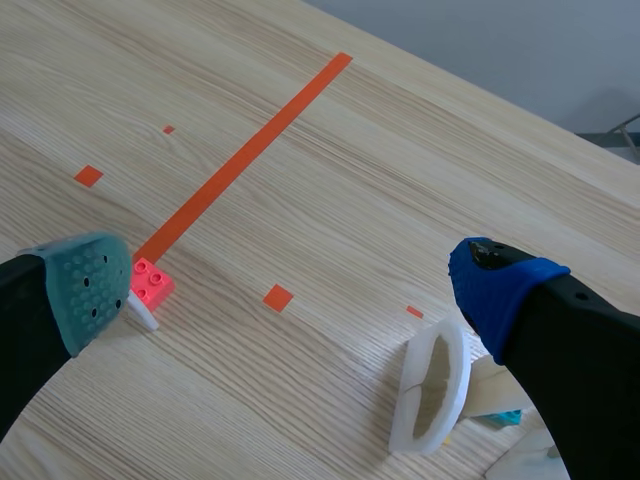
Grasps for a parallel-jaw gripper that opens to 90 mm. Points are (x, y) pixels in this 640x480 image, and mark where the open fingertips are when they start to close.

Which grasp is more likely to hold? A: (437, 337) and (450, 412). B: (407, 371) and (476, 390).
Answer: B

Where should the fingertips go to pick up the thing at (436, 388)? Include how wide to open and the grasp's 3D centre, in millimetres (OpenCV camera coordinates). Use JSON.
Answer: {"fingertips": [[395, 392], [484, 402]], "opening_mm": 59, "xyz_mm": [72, 100, 245]}

